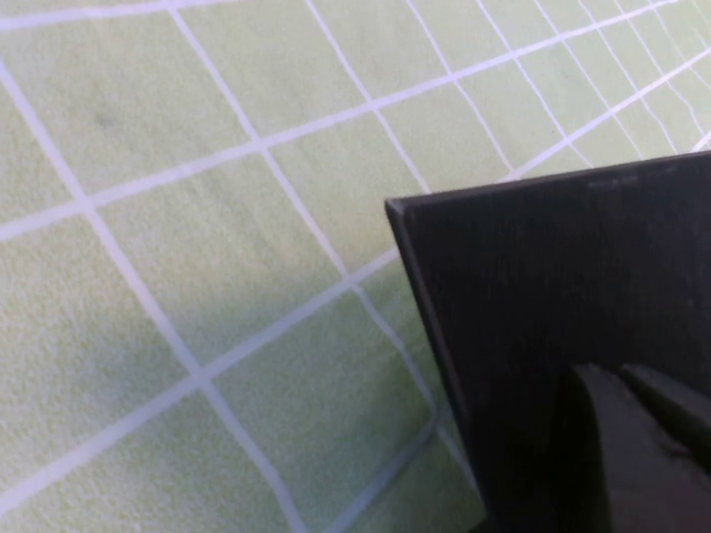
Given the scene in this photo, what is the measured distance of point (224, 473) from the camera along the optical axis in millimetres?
121

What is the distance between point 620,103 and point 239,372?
25.2cm

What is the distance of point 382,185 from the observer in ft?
0.597

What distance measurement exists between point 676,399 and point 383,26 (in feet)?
0.513

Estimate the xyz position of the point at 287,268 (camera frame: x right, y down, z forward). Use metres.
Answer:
(-0.014, -0.002, 0.150)

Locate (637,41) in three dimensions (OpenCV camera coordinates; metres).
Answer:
(0.154, -0.126, 0.364)

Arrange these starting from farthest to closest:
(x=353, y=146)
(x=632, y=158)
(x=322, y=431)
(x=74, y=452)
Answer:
(x=632, y=158)
(x=353, y=146)
(x=322, y=431)
(x=74, y=452)

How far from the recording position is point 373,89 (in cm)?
19.6

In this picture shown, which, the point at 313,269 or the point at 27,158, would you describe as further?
the point at 313,269

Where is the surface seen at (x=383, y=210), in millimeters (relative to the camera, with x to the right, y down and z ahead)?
(9, -17, 178)

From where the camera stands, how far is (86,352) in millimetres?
117

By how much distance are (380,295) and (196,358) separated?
0.053 m

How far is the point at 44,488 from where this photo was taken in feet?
0.343

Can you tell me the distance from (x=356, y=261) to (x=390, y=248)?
1.4cm

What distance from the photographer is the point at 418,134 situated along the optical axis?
201mm

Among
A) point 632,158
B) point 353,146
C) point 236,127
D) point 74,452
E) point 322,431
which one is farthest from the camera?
point 632,158

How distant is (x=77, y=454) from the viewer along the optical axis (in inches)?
4.29

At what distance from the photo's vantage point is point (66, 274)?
0.394 ft

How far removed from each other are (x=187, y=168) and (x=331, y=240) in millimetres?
38

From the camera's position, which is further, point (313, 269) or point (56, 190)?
point (313, 269)

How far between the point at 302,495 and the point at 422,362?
48mm

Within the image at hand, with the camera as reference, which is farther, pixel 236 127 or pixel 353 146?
pixel 353 146

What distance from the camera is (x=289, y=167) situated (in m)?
0.163
